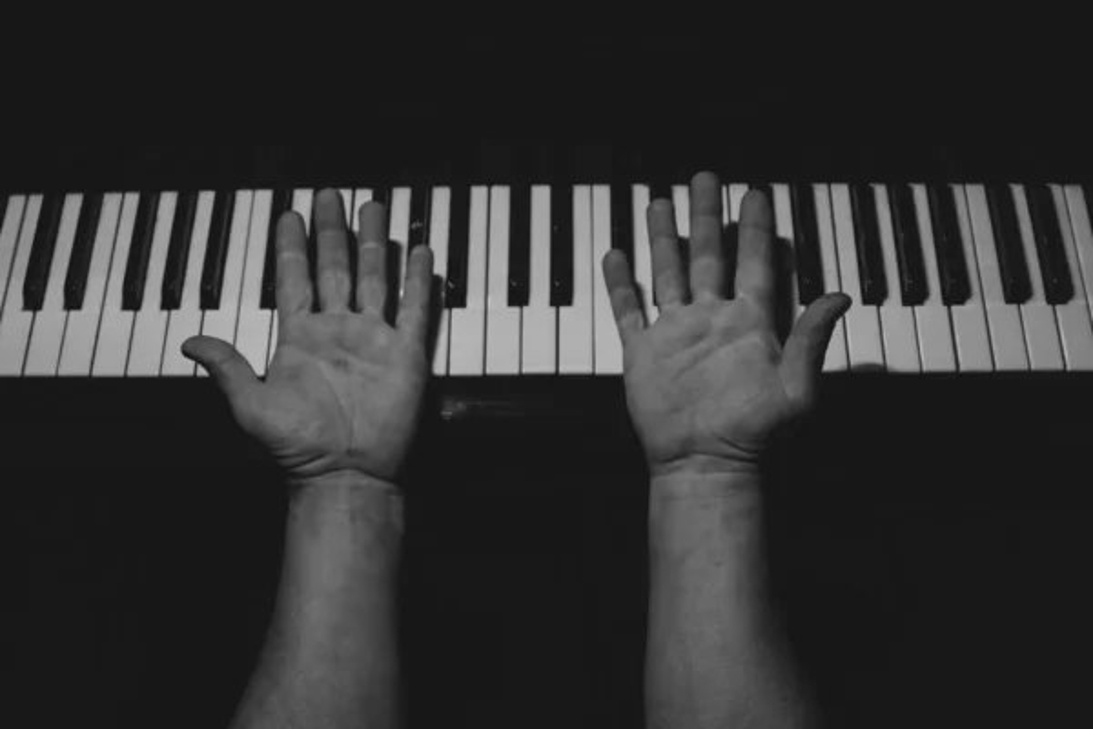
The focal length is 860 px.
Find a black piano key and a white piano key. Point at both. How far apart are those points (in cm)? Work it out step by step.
Black piano key: at (561, 245), depth ≈ 57.4 cm
White piano key: at (500, 292), depth ≈ 57.0 cm
Offset in the image plane ≈ 5.2 cm
Depth offset = 57.4 − 57.0 = 0.4 cm
Total distance = √(offset in the image plane² + depth offset²) = √(5.2² + 0.4²) = 5.2 cm
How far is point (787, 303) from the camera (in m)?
0.562
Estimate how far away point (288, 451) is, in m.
0.532
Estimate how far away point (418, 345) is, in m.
0.549
